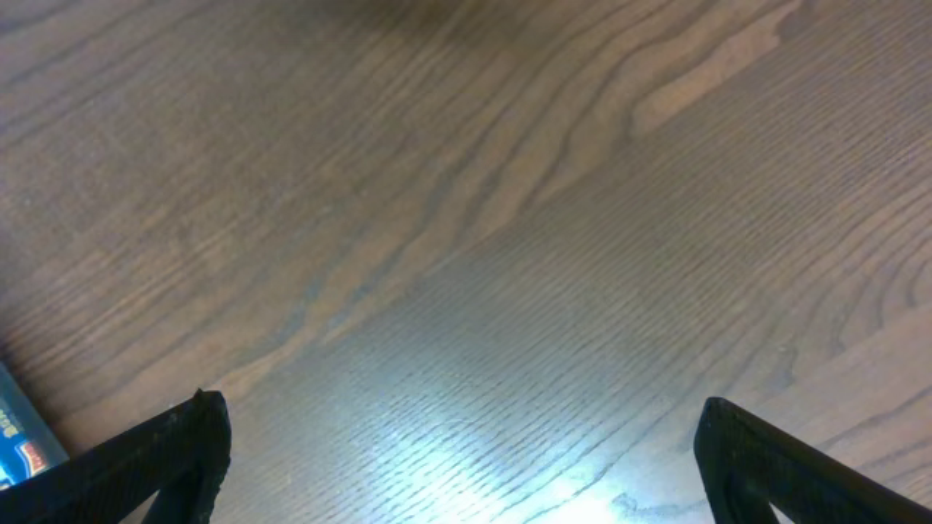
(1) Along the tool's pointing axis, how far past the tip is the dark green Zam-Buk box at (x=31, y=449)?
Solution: 4.9 inches
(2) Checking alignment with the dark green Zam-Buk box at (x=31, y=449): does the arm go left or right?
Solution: left
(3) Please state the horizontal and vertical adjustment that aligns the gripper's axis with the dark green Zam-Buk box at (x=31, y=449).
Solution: left by 9.6 inches and down by 5.4 inches
